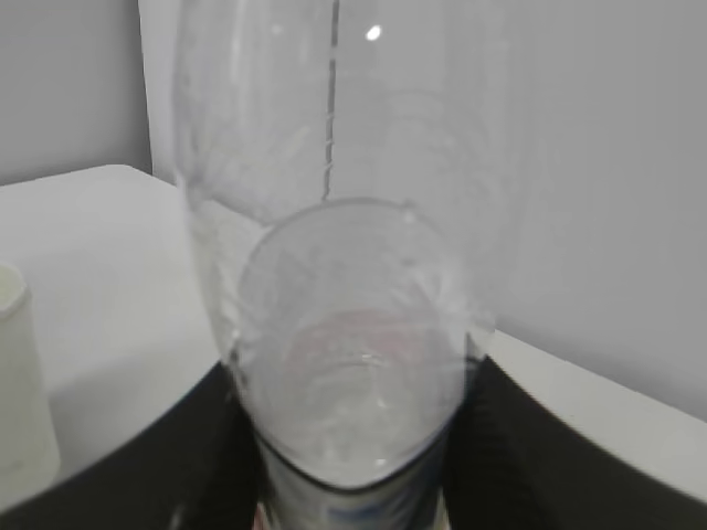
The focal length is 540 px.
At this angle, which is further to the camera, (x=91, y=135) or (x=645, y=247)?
(x=91, y=135)

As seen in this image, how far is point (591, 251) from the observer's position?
1.394 feet

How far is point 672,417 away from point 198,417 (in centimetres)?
39.8

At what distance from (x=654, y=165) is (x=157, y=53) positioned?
0.63 meters

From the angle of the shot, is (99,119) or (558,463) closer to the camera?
(558,463)

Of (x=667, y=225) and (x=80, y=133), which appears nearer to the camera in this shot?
(x=667, y=225)

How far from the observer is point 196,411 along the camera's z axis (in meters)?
0.08

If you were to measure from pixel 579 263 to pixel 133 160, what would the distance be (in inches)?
27.31

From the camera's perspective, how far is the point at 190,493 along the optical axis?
0.06 metres

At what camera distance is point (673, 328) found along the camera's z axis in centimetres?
40.5

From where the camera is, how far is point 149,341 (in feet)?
1.47

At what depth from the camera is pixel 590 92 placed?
0.39 metres

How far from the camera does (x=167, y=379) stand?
0.41 meters

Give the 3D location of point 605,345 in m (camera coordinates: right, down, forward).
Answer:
(0.202, 0.081, 0.442)

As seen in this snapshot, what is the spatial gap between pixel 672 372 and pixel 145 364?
403mm

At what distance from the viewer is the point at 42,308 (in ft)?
1.60

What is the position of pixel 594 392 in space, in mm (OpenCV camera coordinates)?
(177, 109, 405)
